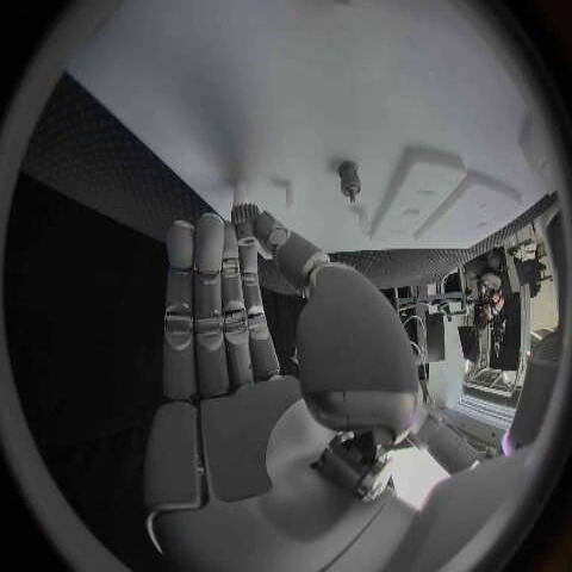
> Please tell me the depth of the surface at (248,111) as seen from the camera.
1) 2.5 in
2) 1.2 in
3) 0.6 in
1
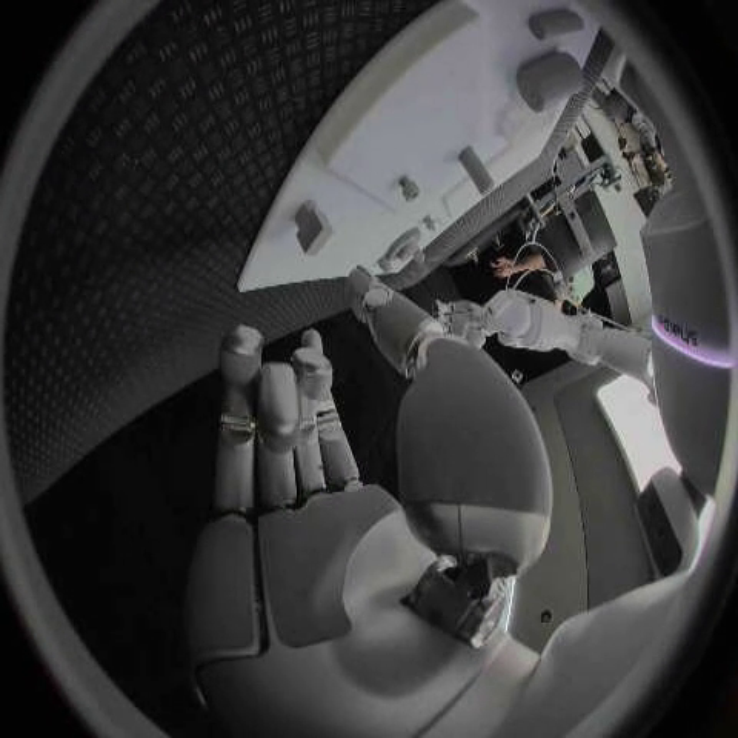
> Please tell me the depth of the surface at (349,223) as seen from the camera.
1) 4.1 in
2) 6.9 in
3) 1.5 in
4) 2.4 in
2
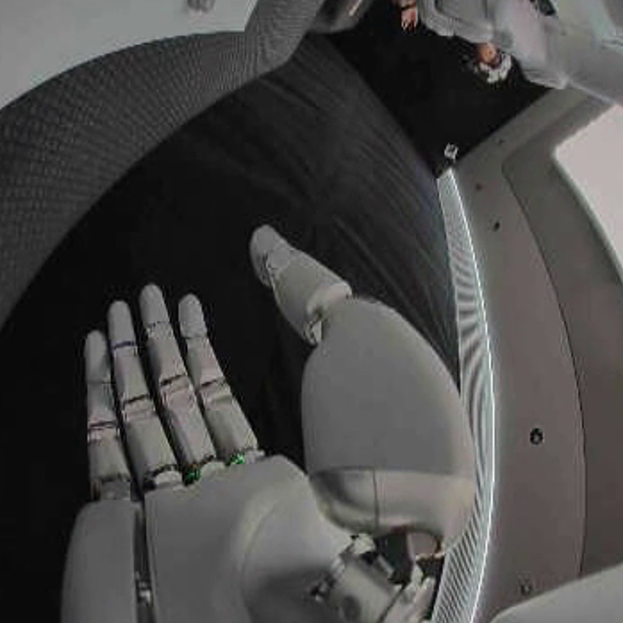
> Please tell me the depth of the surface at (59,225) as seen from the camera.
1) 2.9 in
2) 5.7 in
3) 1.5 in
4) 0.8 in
2
